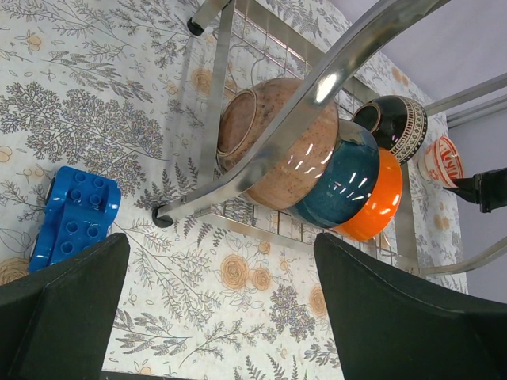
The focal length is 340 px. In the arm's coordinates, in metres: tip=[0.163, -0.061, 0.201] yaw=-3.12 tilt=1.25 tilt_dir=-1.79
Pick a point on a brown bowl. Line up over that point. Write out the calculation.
Brown bowl: pixel (288, 182)
Where the gripper would land: (95, 266)
Offset right in the picture ≈ 0.112 m
Offset up in the picture ≈ 0.067 m
Picture right, in the arm's axes = (cos(yaw), sin(yaw)) = (cos(-3.12), sin(-3.12)) = (-1.000, -0.022)
Picture up, in the arm's axes = (-sin(yaw), cos(yaw)) = (0.022, -1.000)
Move = offset right · picture right + offset up · picture up = 0.112 · (-1.000, -0.022) + 0.067 · (0.022, -1.000) = (-0.111, -0.069) m
New position = tip + move = (0.163, -0.061) + (-0.111, -0.069) = (0.052, -0.130) m
Distance to move = √((-0.111)² + (-0.069)²) = 0.131 m
Lined up before the move (within 0.02 m)? 0.131 ≥ 0.02, so no
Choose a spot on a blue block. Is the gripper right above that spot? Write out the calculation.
Blue block: pixel (85, 195)
Where the gripper would land: (95, 266)
Offset right in the picture ≈ -0.022 m
Offset up in the picture ≈ 0.057 m
Picture right, in the arm's axes = (cos(yaw), sin(yaw)) = (cos(-3.12), sin(-3.12)) = (-1.000, -0.022)
Picture up, in the arm's axes = (-sin(yaw), cos(yaw)) = (0.022, -1.000)
Move = offset right · picture right + offset up · picture up = -0.022 · (-1.000, -0.022) + 0.057 · (0.022, -1.000) = (0.023, -0.057) m
New position = tip + move = (0.163, -0.061) + (0.023, -0.057) = (0.186, -0.118) m
Distance to move = √(0.023² + (-0.057)²) = 0.061 m
Lined up (within 0.02 m)? 0.061 ≥ 0.02, so no
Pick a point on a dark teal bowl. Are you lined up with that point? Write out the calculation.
Dark teal bowl: pixel (332, 202)
Where the gripper would land: (95, 266)
Offset right in the picture ≈ 0.181 m
Offset up in the picture ≈ 0.063 m
Picture right, in the arm's axes = (cos(yaw), sin(yaw)) = (cos(-3.12), sin(-3.12)) = (-1.000, -0.022)
Picture up, in the arm's axes = (-sin(yaw), cos(yaw)) = (0.022, -1.000)
Move = offset right · picture right + offset up · picture up = 0.181 · (-1.000, -0.022) + 0.063 · (0.022, -1.000) = (-0.180, -0.067) m
New position = tip + move = (0.163, -0.061) + (-0.180, -0.067) = (-0.017, -0.128) m
Distance to move = √((-0.180)² + (-0.067)²) = 0.192 m
Lined up (within 0.02 m)? 0.192 ≥ 0.02, so no
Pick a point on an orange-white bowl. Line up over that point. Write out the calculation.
Orange-white bowl: pixel (370, 221)
Where the gripper would land: (95, 266)
Offset right in the picture ≈ 0.248 m
Offset up in the picture ≈ 0.055 m
Picture right, in the arm's axes = (cos(yaw), sin(yaw)) = (cos(-3.12), sin(-3.12)) = (-1.000, -0.022)
Picture up, in the arm's axes = (-sin(yaw), cos(yaw)) = (0.022, -1.000)
Move = offset right · picture right + offset up · picture up = 0.248 · (-1.000, -0.022) + 0.055 · (0.022, -1.000) = (-0.247, -0.060) m
New position = tip + move = (0.163, -0.061) + (-0.247, -0.060) = (-0.084, -0.121) m
Distance to move = √((-0.247)² + (-0.060)²) = 0.254 m
Lined up before the move (within 0.02 m)? 0.254 ≥ 0.02, so no
